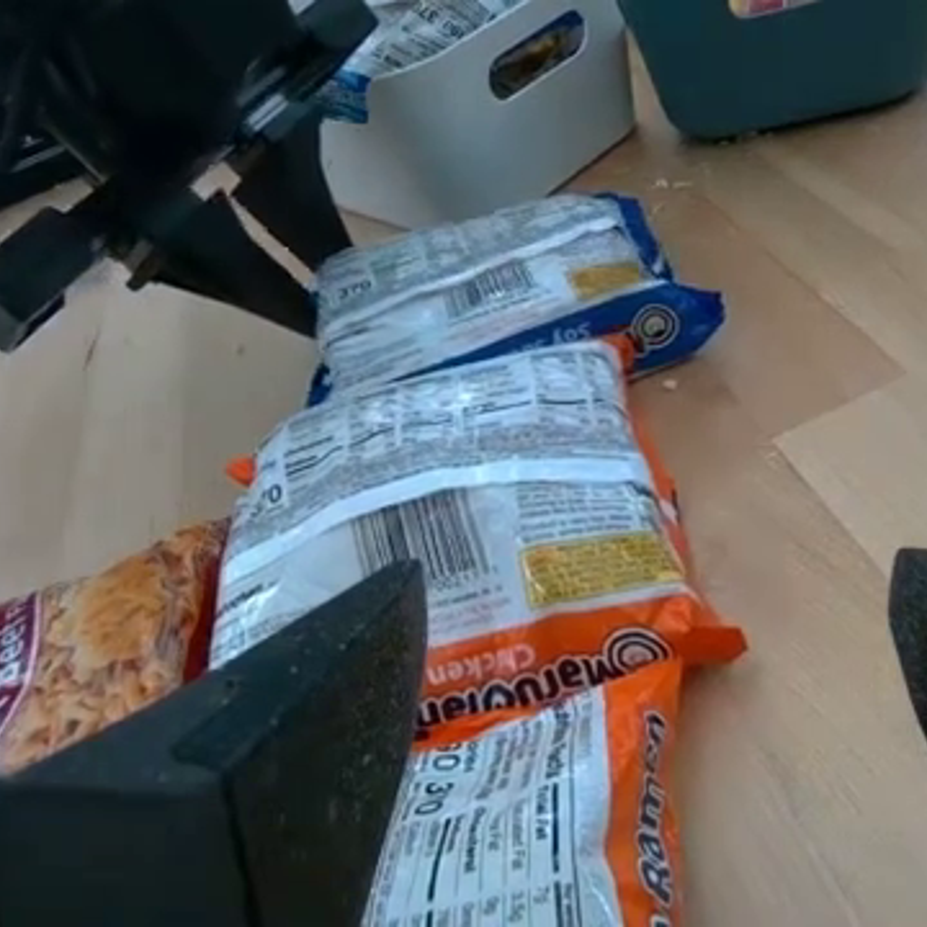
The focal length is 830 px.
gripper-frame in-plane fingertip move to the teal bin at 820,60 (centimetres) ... right 9.4, up 9.7
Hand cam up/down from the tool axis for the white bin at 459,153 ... up
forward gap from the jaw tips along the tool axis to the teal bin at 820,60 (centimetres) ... 29.8
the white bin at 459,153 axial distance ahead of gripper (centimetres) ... 28.4
